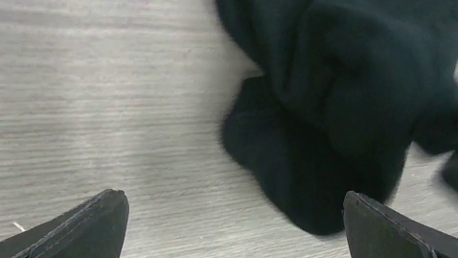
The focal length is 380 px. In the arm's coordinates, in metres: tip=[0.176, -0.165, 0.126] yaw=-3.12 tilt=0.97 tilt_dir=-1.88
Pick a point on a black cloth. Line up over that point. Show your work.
Black cloth: at (355, 17)
Where the gripper would land: (162, 186)
Error right in the image: about 0.115 m
Error up in the image: about 0.113 m
Image right, in the arm's axes = (cos(yaw), sin(yaw)) = (cos(-3.12), sin(-3.12)) = (-1.000, -0.022)
Image up, in the arm's axes = (-sin(yaw), cos(yaw)) = (0.022, -1.000)
Move = error right * image right + error up * image up = 0.115 * (-1.000, -0.022) + 0.113 * (0.022, -1.000) = (-0.113, -0.116) m
Goal = tip + move = (0.176, -0.165) + (-0.113, -0.116) = (0.063, -0.281) m
Distance to move = sqrt((-0.113)^2 + (-0.116)^2) = 0.162 m
Lined up to begin with (within 0.02 m)? 0.162 >= 0.02, so no
